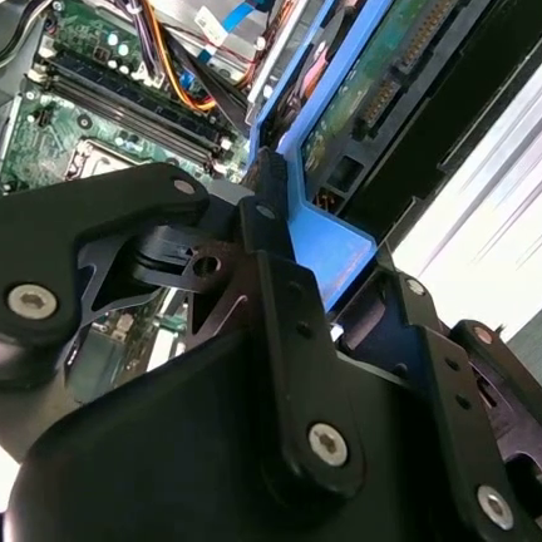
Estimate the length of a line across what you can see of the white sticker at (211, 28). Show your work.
Real span ≈ 2.6 cm
Edge pixels: (198, 11), (222, 42)
Span in pixels = √((222 − 198)² + (42 − 11)²) = 39 px
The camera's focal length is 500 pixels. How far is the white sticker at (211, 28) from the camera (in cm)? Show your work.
Distance = focal length × real span ÷ span in pixels = 500 × 2.6 ÷ 39 = 33.3 cm
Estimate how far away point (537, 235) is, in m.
0.459
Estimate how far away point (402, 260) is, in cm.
47.8
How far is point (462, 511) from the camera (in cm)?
6.5
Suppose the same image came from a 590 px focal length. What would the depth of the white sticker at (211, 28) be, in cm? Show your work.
Distance = focal length × real span ÷ span in pixels = 590 × 2.6 ÷ 39 = 39.3 cm
